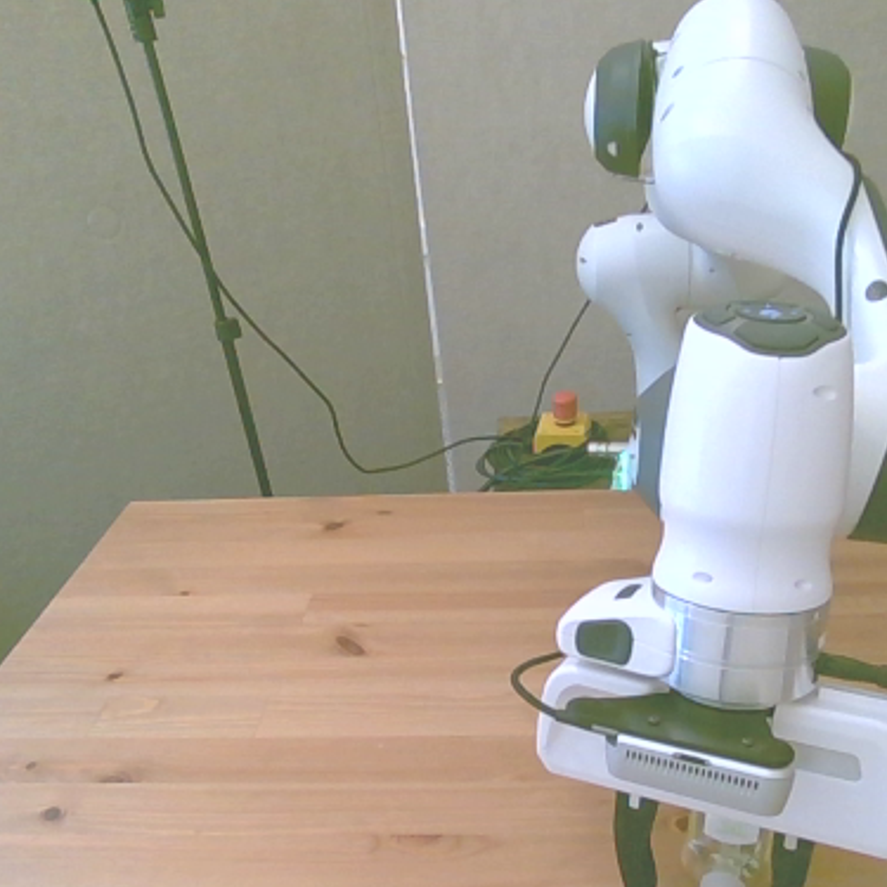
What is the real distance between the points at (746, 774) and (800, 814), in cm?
3.2
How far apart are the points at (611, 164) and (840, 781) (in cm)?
54.8
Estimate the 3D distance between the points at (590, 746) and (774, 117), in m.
0.399
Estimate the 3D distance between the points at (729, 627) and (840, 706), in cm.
7.1
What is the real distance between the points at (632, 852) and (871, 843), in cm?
13.1
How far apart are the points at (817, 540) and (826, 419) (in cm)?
5.6
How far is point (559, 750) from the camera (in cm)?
51.1
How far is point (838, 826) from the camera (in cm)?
45.6
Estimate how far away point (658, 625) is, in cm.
44.3
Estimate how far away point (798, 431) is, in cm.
39.5
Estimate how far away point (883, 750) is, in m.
0.436
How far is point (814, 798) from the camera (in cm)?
45.7
